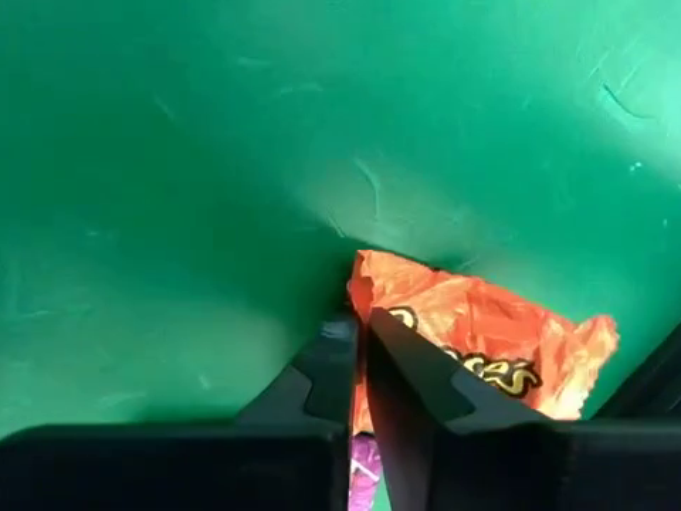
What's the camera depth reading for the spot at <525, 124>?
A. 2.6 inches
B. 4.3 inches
B
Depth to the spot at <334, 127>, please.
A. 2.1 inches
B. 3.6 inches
B
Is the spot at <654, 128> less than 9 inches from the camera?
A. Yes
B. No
A
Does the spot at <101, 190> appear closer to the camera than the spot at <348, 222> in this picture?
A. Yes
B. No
A
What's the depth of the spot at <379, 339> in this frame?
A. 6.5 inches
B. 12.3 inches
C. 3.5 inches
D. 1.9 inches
C
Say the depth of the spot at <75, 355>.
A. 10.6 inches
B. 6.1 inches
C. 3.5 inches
C
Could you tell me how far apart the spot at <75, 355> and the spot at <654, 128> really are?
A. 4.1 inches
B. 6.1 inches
B
